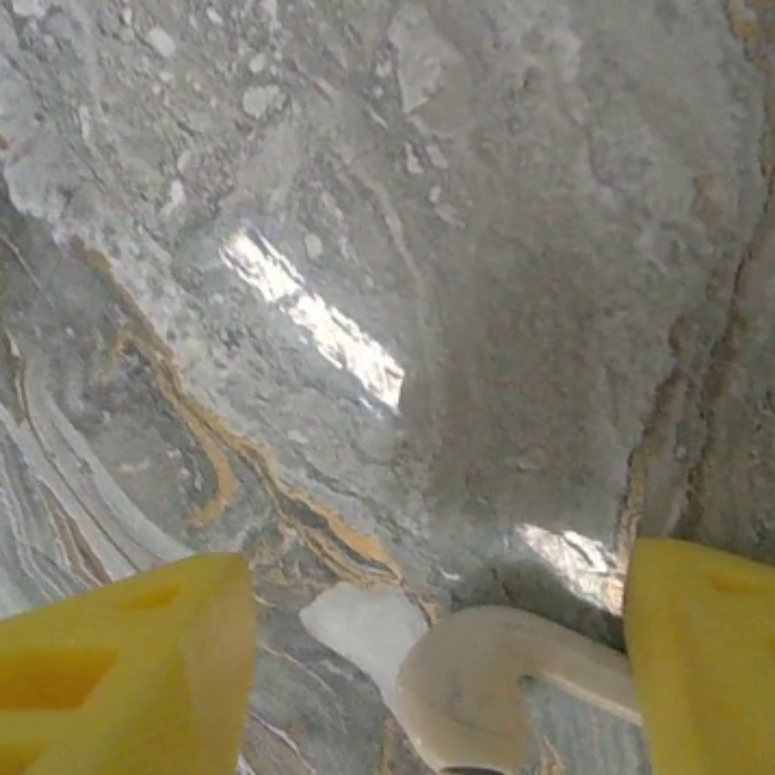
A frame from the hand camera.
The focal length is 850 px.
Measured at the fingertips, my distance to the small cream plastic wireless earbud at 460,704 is 0.5in.
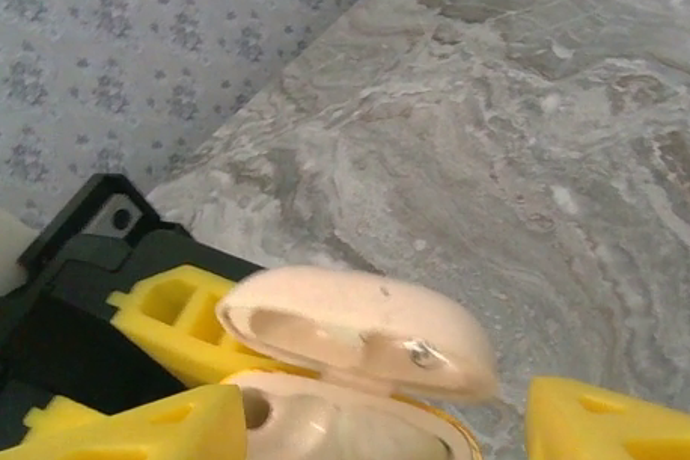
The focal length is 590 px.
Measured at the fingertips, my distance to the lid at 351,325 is 0.6in.
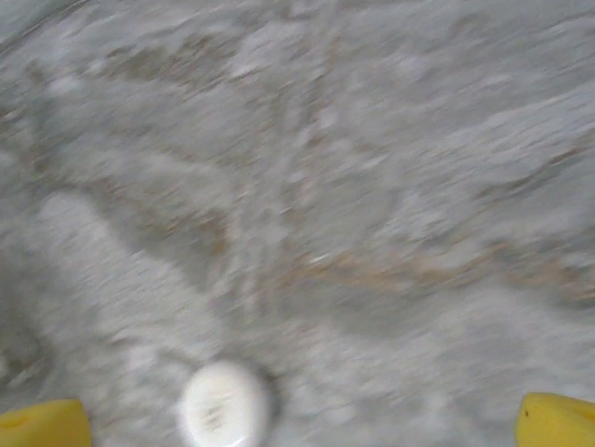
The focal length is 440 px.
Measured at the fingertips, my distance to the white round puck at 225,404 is 5.1in.
